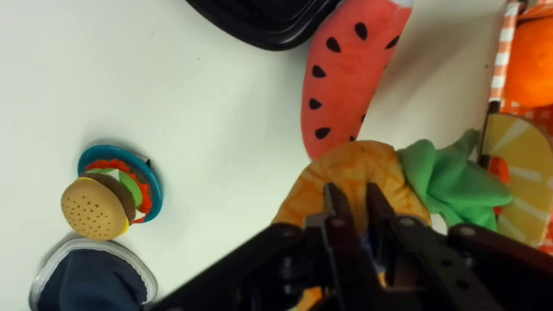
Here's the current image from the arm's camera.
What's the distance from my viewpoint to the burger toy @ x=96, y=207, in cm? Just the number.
34.3
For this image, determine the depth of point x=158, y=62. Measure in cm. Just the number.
31.4
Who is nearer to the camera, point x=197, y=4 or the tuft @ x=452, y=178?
tuft @ x=452, y=178
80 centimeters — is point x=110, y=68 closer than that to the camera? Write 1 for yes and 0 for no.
1
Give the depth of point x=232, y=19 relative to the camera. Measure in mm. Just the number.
257
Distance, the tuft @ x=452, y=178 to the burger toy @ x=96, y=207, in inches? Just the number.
12.3
